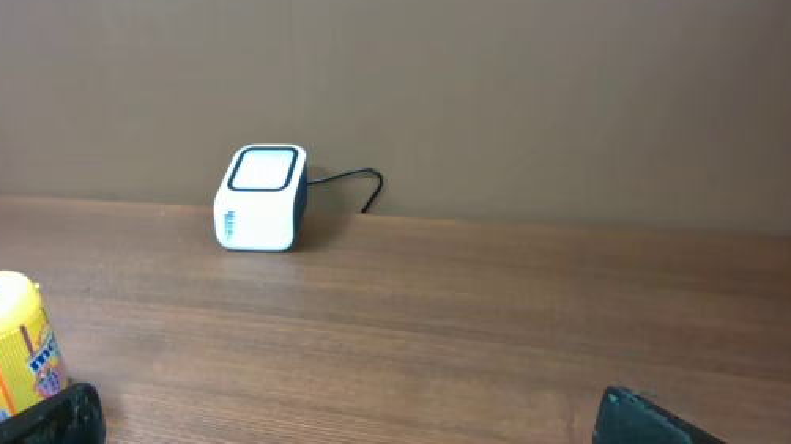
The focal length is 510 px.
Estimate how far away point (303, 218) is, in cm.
64.9
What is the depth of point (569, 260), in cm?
52.9
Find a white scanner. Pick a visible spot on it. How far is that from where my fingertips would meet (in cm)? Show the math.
Where the fingertips would meet: at (348, 409), depth ≈ 9.5 cm
White scanner: at (262, 192), depth ≈ 55.7 cm
Forward = object depth - fingertip depth = 55.7 - 9.5 = 46.2 cm
Right of the fingertips ≈ -9.5 cm
Down from the fingertips ≈ -6.7 cm
Total distance = sqrt(forward^2 + right^2 + down^2) = sqrt(46.2^2 + (-9.5)^2 + (-6.7)^2) = 47.6 cm
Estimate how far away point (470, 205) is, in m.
0.645
